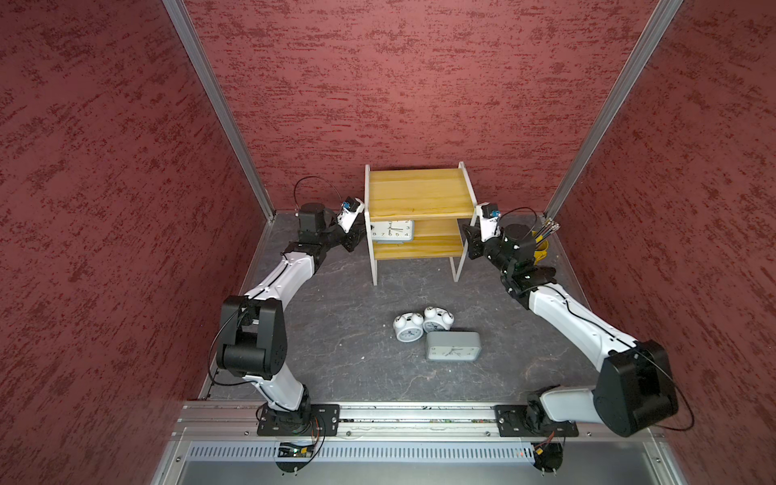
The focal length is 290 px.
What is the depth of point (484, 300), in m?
0.981
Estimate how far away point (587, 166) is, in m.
1.039
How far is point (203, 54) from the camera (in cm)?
79.7
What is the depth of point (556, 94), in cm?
88.8
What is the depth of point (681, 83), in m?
0.699
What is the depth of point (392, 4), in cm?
71.3
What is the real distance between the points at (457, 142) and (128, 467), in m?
1.195
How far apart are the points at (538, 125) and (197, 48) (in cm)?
101.9
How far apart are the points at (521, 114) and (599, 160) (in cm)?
31.2
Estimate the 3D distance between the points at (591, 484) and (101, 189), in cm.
177.3
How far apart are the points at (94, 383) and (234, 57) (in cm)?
82.8
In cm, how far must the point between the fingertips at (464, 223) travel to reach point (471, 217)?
5.3
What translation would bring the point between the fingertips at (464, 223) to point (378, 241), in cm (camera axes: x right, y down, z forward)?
-24.9, 5.0, 10.1
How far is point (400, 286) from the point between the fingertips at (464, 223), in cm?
33.5
